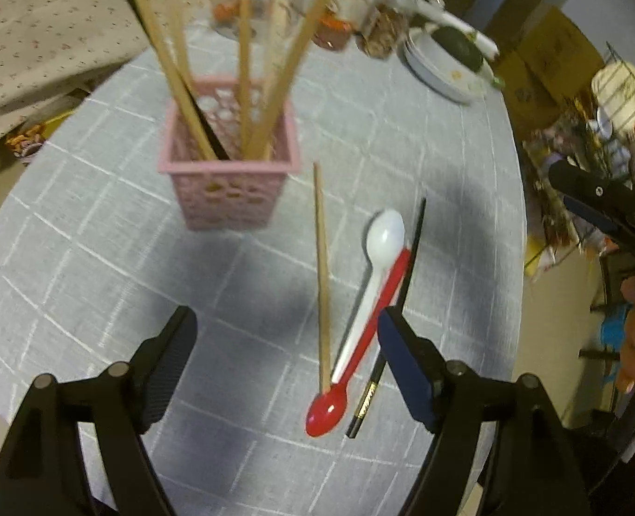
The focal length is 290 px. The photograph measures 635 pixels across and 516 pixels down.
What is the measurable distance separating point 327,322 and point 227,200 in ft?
0.404

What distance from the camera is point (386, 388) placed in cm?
23.0

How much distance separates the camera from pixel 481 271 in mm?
303

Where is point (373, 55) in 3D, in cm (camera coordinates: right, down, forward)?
(9.9, -31.8, 36.7)

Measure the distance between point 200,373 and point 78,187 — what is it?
20.2 cm

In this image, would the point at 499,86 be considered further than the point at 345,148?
Yes

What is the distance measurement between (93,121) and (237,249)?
221 millimetres

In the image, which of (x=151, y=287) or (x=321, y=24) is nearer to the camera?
(x=151, y=287)

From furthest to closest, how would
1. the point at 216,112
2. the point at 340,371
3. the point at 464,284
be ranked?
the point at 464,284 → the point at 340,371 → the point at 216,112

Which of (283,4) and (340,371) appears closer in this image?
(283,4)

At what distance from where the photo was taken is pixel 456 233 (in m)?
0.306

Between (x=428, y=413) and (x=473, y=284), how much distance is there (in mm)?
267

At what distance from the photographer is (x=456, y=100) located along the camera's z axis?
0.390 metres

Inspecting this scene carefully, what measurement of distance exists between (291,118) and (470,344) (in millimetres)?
279

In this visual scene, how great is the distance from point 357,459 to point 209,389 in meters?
0.141

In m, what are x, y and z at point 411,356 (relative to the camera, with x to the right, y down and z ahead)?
(0.031, 0.032, 0.085)

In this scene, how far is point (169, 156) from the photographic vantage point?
12.7 centimetres

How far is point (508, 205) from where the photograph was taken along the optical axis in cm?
36.3

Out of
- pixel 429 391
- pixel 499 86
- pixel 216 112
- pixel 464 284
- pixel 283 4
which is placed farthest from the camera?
pixel 499 86

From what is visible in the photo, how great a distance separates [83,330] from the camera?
16.4cm

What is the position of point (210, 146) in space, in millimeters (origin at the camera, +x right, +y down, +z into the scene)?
(-69, -73, 167)

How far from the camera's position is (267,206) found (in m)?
0.196

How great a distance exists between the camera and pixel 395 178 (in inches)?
11.78
